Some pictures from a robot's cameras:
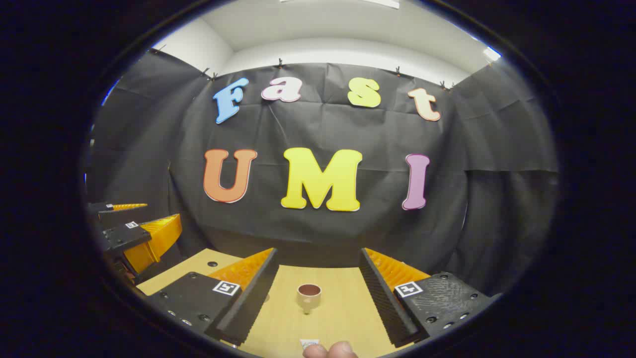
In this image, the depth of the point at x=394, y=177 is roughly 27.8 inches.
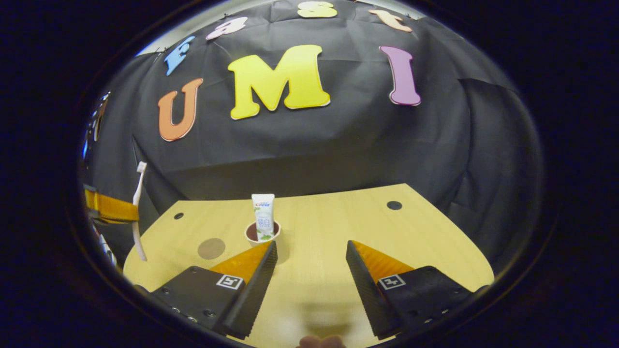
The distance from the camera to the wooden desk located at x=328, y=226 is 16.0 inches.
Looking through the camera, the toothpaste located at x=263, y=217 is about 11.5 inches away.
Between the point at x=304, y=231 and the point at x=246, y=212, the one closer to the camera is the point at x=304, y=231.
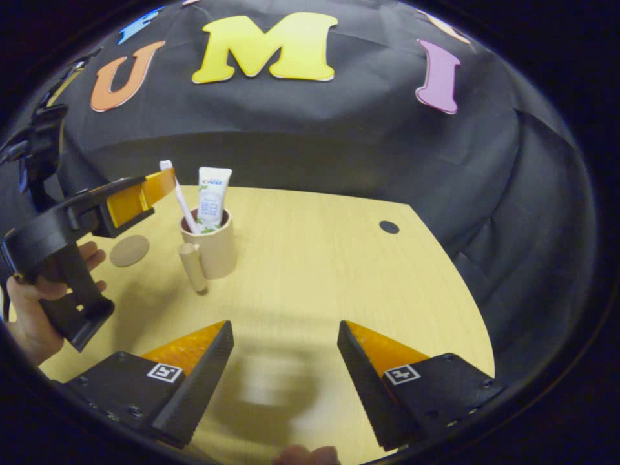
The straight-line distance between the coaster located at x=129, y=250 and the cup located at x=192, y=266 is 8.4 inches.
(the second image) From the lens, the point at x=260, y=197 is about 11.7 inches away.
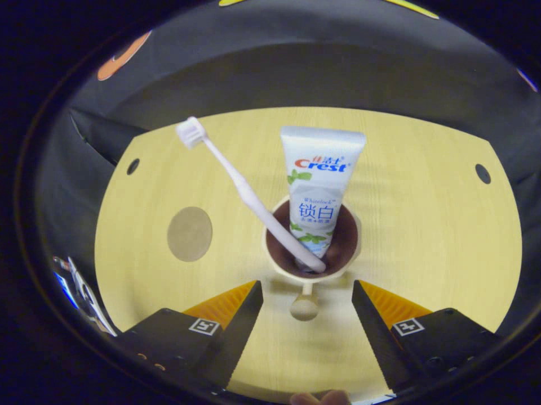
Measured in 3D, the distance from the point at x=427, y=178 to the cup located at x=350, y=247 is 9.0 inches.
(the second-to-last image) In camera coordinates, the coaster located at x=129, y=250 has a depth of 11.6 inches.
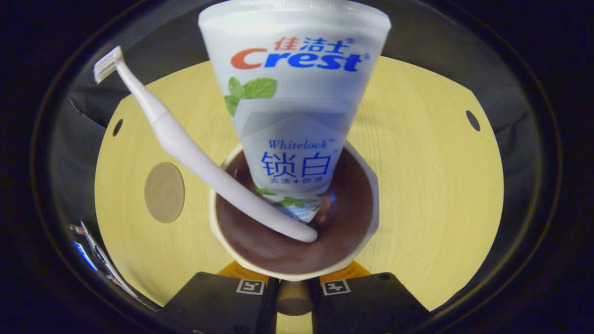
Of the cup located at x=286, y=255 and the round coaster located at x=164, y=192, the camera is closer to the cup.
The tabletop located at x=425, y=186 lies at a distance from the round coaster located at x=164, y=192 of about 14.0 inches.
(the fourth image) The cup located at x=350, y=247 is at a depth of 5.2 inches.
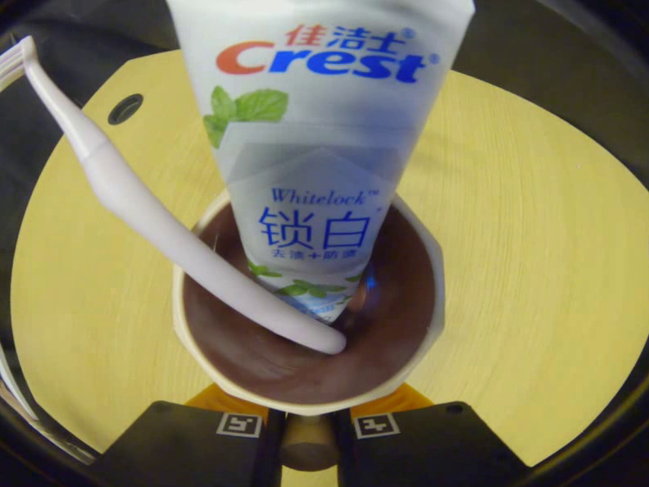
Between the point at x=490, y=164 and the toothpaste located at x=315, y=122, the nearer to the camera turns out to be the toothpaste located at x=315, y=122.
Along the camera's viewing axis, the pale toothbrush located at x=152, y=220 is 2.1 inches out.
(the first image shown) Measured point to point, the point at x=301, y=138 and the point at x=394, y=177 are 19.5 inches apart.
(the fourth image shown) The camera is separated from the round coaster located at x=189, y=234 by 10.6 inches.
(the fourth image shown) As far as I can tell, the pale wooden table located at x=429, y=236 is 7.1 inches from the camera.
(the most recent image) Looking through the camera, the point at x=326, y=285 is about 3.4 inches away.
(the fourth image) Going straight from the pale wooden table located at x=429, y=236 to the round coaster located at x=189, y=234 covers 14.6 inches.
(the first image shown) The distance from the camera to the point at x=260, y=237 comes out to 26.8 inches.
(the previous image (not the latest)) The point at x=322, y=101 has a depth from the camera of 1.7 inches.
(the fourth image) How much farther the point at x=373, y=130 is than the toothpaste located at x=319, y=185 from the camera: 6.6 inches.
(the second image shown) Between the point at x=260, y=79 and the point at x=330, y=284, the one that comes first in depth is the point at x=330, y=284.
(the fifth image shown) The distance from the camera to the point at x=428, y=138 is 7.0 inches.
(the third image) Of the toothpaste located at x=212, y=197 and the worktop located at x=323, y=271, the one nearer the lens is the toothpaste.
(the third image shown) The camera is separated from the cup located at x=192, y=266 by 9.2 inches.
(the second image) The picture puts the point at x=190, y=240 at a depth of 13.5 inches.
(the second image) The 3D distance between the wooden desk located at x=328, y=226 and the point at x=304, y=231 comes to 2.7 inches.
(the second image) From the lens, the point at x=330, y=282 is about 9.3 inches away.
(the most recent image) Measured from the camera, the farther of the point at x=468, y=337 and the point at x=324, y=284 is the point at x=468, y=337.
